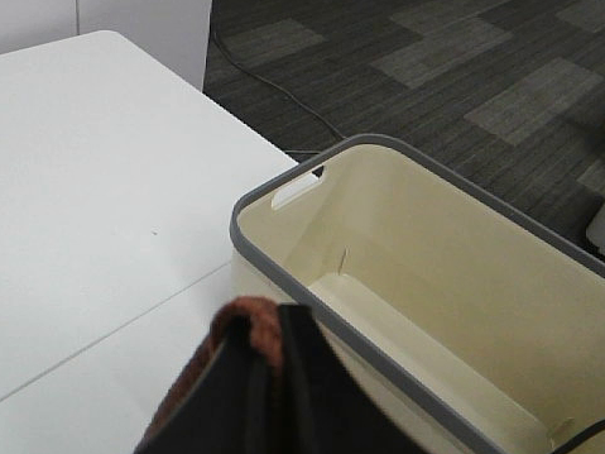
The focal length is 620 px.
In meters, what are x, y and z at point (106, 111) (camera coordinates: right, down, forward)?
(-0.318, -0.187, 0.991)

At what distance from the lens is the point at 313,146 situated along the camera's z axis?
2.314 m

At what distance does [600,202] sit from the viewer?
234.2 cm

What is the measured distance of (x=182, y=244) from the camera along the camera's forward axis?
2.655ft

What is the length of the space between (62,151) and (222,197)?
250 mm

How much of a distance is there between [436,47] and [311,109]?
38.03 inches

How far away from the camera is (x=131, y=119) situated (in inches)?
38.98

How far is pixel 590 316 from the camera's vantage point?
617 millimetres

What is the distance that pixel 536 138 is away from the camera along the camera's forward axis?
2.597m

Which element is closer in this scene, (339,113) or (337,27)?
(339,113)

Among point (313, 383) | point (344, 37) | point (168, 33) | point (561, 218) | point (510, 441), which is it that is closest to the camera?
point (313, 383)

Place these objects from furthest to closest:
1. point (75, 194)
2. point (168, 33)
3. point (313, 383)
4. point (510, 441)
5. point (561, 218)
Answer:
point (561, 218)
point (168, 33)
point (75, 194)
point (510, 441)
point (313, 383)

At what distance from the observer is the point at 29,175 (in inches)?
33.49

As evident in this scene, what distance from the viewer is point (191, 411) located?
8.2 cm

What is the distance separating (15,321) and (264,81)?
2043mm

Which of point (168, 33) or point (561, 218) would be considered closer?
point (168, 33)

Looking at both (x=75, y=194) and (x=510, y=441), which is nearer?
(x=510, y=441)

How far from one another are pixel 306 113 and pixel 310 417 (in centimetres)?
243.4

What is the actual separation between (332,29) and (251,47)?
1.597ft

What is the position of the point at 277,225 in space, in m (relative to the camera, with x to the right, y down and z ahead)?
(-0.026, -0.001, 0.647)

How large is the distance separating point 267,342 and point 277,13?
3.188m

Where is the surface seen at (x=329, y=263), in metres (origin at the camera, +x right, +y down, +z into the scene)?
(0.033, 0.046, 0.796)

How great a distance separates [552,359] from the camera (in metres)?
0.664
